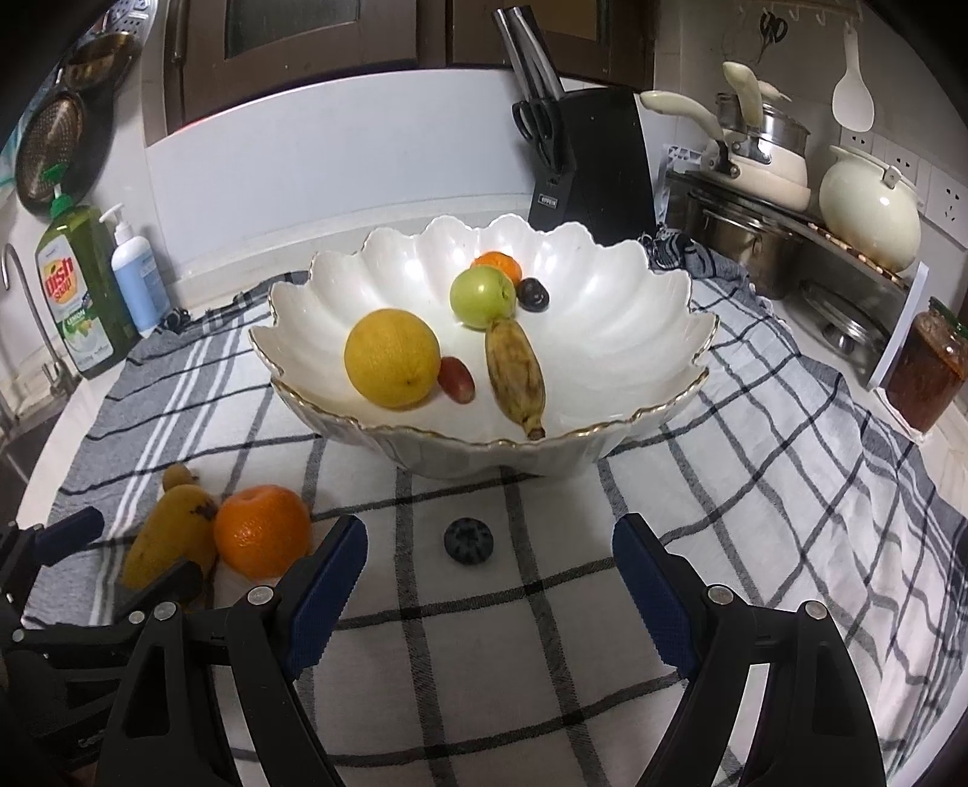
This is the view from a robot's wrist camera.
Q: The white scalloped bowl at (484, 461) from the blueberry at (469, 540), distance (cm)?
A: 3.9
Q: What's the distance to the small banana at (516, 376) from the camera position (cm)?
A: 20.3
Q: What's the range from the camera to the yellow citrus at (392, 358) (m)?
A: 0.185
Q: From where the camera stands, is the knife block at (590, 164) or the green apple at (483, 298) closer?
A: green apple
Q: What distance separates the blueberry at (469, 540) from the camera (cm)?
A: 15.3
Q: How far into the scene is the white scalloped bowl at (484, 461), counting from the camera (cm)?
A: 13.9
